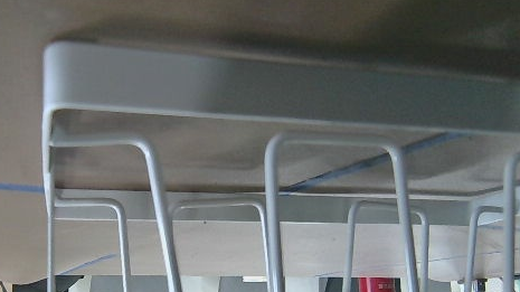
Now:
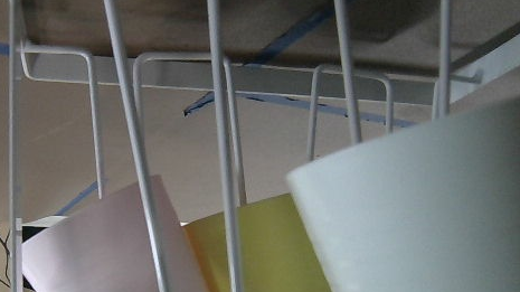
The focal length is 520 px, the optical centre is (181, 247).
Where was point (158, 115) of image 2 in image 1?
[178, 221]
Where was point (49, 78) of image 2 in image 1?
[74, 218]
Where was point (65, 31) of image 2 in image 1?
[93, 177]
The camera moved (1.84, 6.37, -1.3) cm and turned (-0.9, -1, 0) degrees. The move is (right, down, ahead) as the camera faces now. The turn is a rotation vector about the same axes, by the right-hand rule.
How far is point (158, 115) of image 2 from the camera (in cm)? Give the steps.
Match in image 1: (178, 221)
Lens distortion: small
With the camera's turn undone = (178, 221) rotated by (0.9, 1, 0) degrees = (187, 213)
Shift in y = 213 - 115 = 98 px
Pixels from centre = 213 - 247 = -34 px
Depth = (focal length · move down - pixels from centre · move ahead) / shift = (520 · 6.37 - (-34) · (-1.3)) / 98 = (3312.4 - 44.2) / 98 = 3268.2 / 98 = 33.3 cm
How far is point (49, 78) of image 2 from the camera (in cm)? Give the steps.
Match in image 1: (74, 218)
Lens distortion: small
With the camera's turn undone = (74, 218) rotated by (0.9, 1, 0) degrees = (83, 210)
Shift in y = 210 - 78 = 132 px
Pixels from centre = 210 - 247 = -37 px
Depth = (focal length · move down - pixels from centre · move ahead) / shift = (520 · 6.37 - (-37) · (-1.3)) / 132 = (3312.4 - 48.1) / 132 = 3264.3 / 132 = 24.7 cm
